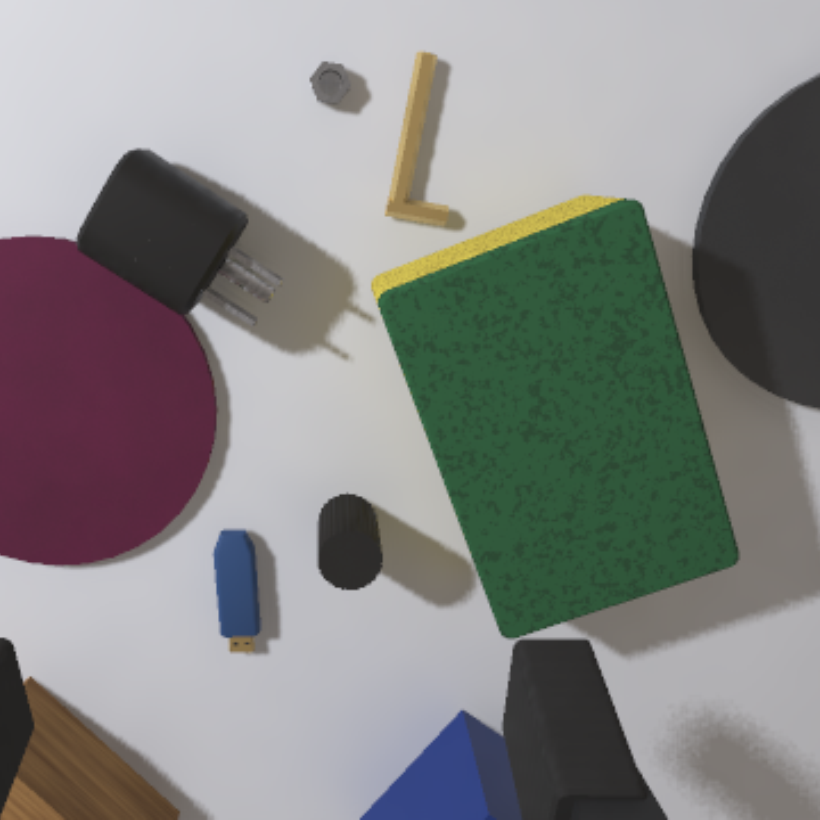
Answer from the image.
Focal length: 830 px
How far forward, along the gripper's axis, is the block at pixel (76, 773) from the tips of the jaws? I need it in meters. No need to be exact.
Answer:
0.09 m
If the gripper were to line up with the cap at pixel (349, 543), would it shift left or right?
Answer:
right
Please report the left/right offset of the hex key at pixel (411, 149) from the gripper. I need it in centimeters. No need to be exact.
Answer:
right: 3 cm
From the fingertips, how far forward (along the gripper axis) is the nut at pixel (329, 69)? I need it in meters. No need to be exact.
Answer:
0.15 m
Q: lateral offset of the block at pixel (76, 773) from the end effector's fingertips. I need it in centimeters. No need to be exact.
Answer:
left: 7 cm
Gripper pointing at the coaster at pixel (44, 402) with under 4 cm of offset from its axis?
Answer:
no
